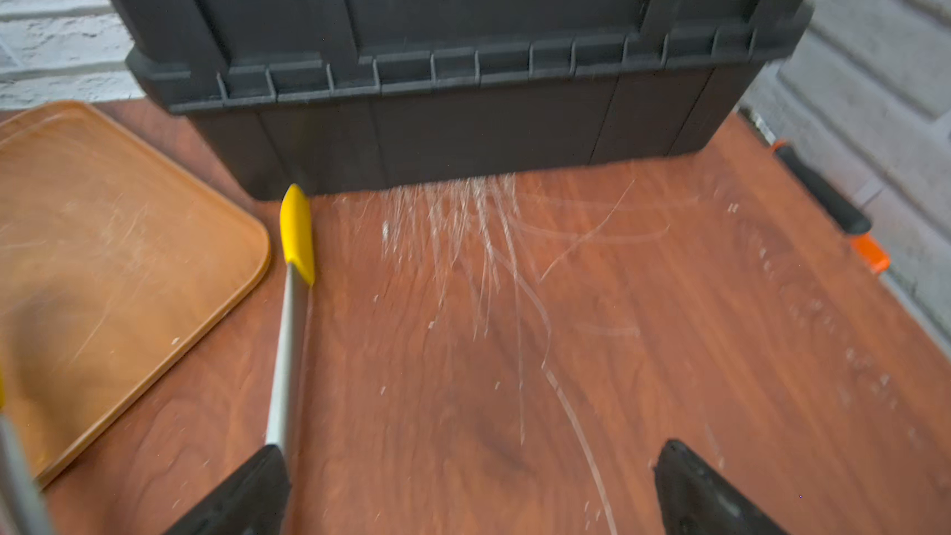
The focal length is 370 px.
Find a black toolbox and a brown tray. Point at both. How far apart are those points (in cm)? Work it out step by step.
Black toolbox: at (449, 40), depth ≈ 20.9 cm
Brown tray: at (74, 243), depth ≈ 26.9 cm
Offset across the image ≈ 29.4 cm
Depth offset = 26.9 − 20.9 = 6.0 cm
Total distance = √(offset across the image² + depth offset²) = √(29.4² + 6.0²) = 30.0 cm
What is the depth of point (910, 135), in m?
0.294
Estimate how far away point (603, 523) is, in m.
0.187
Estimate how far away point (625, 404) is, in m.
0.218
